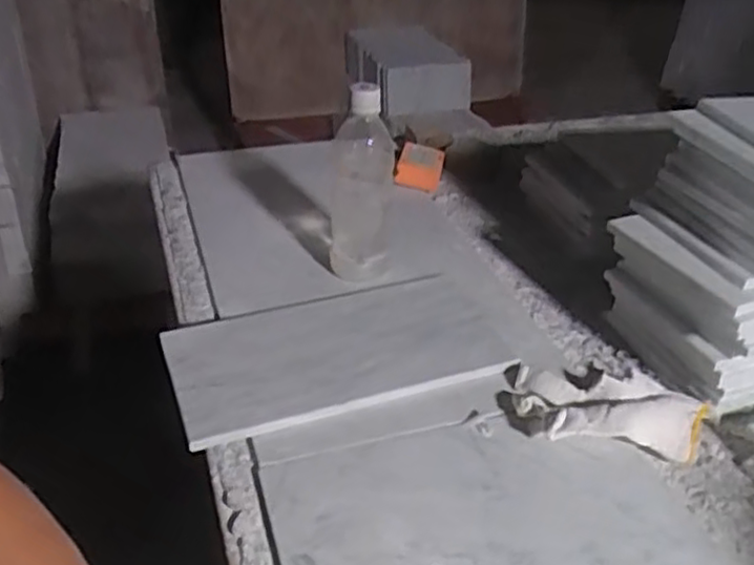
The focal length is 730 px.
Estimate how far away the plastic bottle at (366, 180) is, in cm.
77.7
